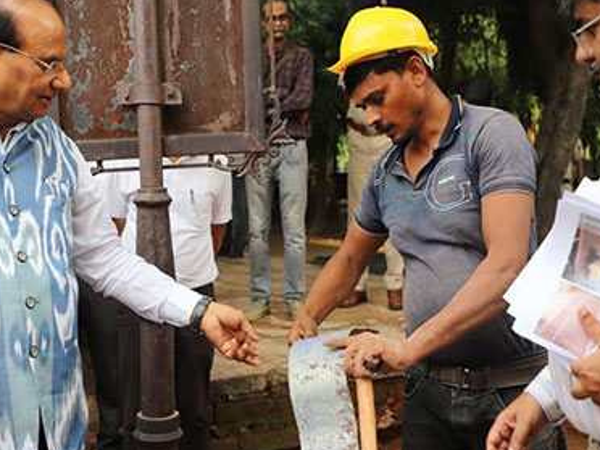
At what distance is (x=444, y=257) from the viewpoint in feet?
9.60

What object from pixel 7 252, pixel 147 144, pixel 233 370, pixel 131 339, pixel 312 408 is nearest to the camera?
pixel 7 252

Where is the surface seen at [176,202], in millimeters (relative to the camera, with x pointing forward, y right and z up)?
(4639, -628, 115)

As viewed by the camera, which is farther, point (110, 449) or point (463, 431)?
point (110, 449)

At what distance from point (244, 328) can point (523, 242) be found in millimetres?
872

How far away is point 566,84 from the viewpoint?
8.99 meters

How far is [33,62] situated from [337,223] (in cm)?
1433

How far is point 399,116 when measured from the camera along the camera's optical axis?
2985 millimetres

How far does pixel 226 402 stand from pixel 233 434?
0.21 m

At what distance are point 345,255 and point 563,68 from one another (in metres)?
6.60

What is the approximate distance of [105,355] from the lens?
16.7 feet

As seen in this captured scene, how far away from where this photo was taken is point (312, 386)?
269 centimetres

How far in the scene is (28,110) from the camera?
239cm

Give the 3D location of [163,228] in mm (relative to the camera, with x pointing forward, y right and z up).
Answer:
(3321, -497, -12)

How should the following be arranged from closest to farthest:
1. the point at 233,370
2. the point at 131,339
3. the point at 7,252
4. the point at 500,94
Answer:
the point at 7,252 < the point at 131,339 < the point at 233,370 < the point at 500,94

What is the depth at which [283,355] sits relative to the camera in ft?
18.9

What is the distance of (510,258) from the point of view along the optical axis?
8.93ft

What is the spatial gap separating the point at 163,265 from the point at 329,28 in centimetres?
955

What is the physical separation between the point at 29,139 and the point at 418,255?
1289 mm

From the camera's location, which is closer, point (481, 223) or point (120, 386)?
point (481, 223)

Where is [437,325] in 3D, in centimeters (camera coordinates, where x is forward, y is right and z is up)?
(273, 41, -30)

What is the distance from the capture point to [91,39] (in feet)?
11.2
